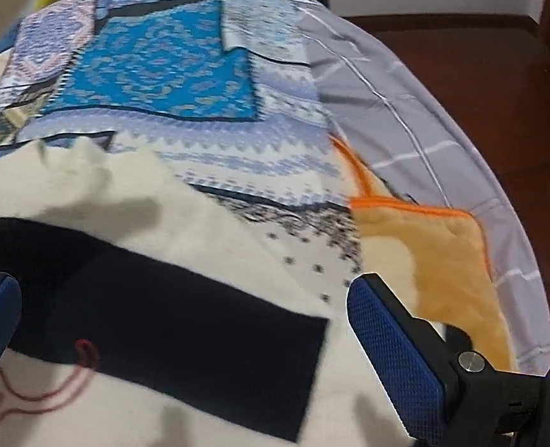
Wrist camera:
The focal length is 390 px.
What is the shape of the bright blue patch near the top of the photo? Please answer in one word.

Rectangular

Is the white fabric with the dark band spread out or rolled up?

Spread out

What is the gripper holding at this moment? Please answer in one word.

Nothing

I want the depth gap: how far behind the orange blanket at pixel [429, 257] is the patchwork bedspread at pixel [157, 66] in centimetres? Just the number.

14.0

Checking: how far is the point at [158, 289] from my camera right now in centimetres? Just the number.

24.5

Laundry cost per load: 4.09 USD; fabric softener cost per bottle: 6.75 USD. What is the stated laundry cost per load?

4.09 USD

